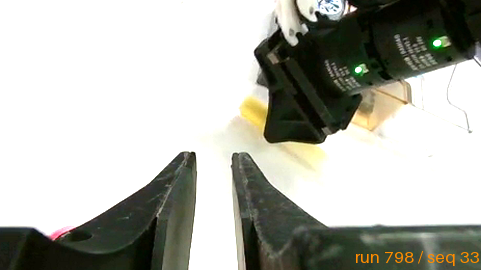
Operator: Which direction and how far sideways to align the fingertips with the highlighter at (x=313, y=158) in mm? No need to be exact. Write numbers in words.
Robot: ninety-six millimetres right
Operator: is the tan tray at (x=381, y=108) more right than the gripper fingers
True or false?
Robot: true
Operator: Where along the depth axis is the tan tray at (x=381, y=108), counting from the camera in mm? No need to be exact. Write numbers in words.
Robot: four hundred fifty millimetres
